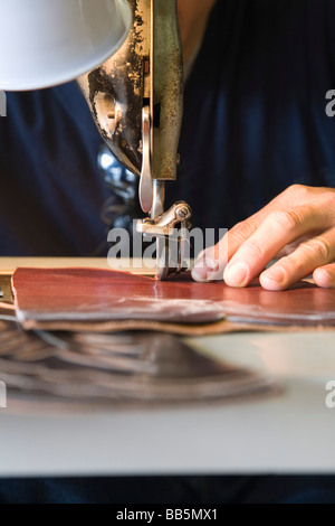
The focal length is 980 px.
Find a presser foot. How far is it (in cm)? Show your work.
Location: (170, 238)
Edge pixels: (165, 279), (173, 205)
Span in the image = sqrt((173 - 165)**2 + (279 - 205)**2) = 74 px
True span ~ 4.6 cm
Distance from the camera = focal length * true span / span in the image = 980 * 4.6 / 74 = 60.9 cm
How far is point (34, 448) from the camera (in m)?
0.40
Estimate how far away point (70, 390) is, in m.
0.43
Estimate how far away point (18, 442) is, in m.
0.40
